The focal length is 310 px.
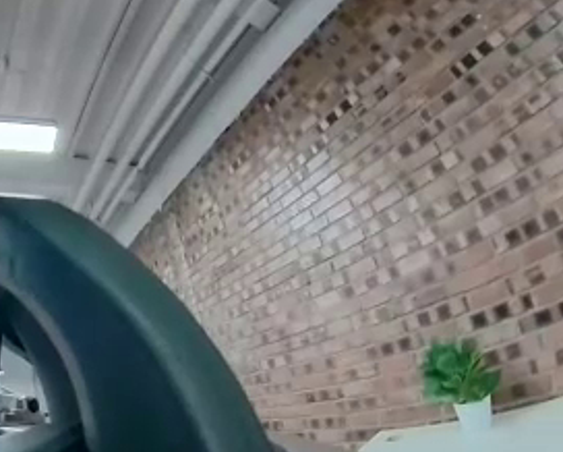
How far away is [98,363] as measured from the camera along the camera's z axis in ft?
0.186

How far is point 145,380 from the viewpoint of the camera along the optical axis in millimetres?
55

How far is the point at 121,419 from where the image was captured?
0.182 ft

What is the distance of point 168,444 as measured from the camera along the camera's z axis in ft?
0.175

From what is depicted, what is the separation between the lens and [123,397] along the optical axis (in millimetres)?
56

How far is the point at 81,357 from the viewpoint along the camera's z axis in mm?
57
